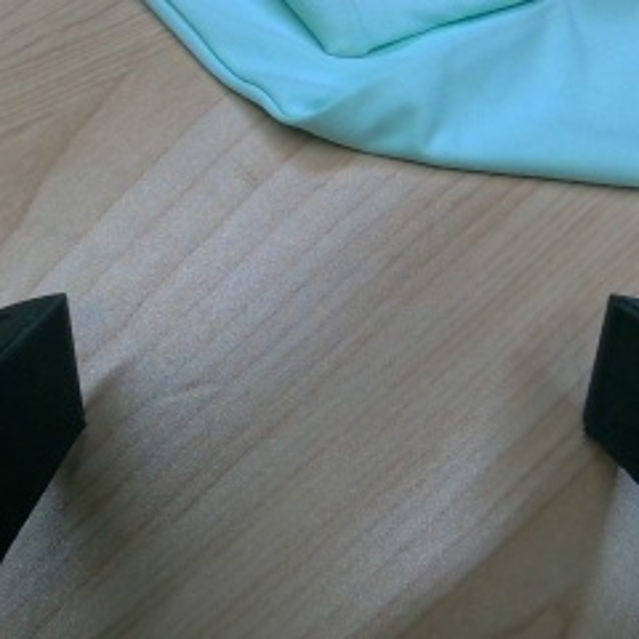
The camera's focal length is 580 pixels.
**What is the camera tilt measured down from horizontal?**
65°.

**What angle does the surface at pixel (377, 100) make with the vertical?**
74°.

